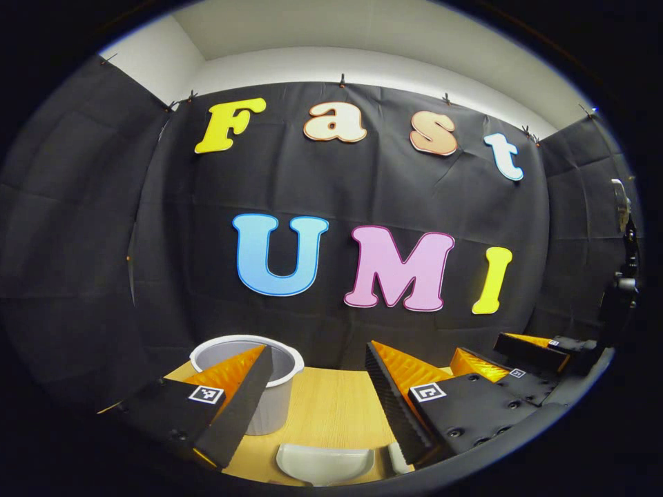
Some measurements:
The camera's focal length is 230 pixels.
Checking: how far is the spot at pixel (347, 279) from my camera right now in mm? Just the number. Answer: 578
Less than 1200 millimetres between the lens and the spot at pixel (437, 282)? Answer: Yes.
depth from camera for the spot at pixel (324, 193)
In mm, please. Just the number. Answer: 564
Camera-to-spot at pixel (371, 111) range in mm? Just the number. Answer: 546
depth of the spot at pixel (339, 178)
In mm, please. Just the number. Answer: 560
